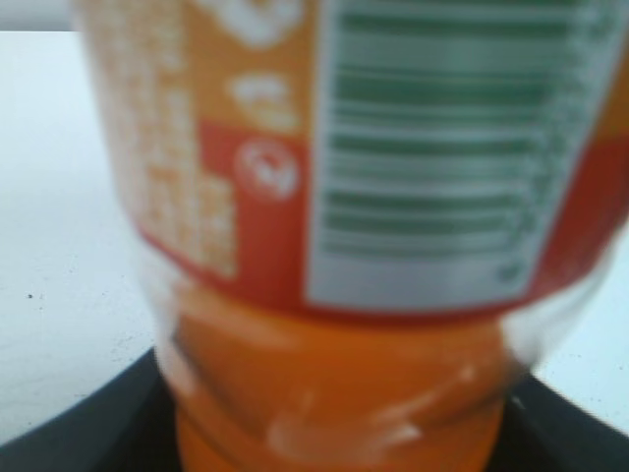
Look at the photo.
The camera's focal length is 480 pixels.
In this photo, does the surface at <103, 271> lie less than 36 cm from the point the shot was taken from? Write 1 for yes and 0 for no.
1

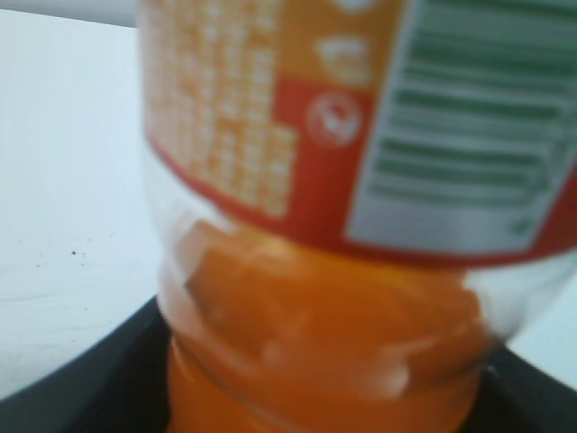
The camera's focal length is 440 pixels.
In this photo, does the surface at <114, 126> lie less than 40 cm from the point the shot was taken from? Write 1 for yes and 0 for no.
1

